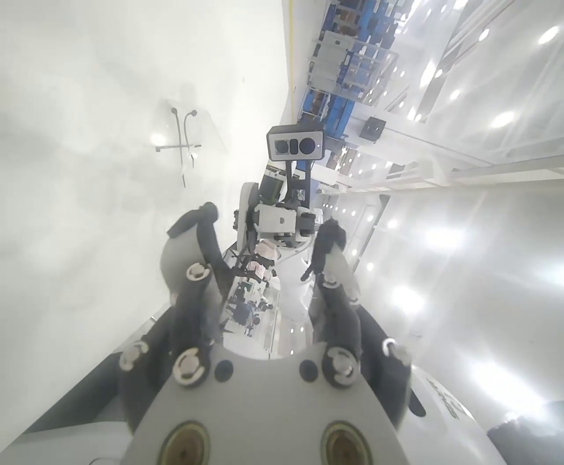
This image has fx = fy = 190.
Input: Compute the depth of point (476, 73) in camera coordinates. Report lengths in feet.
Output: 13.5
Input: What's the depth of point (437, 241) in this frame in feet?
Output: 15.0
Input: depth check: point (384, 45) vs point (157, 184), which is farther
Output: point (384, 45)
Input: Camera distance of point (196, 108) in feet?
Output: 0.8
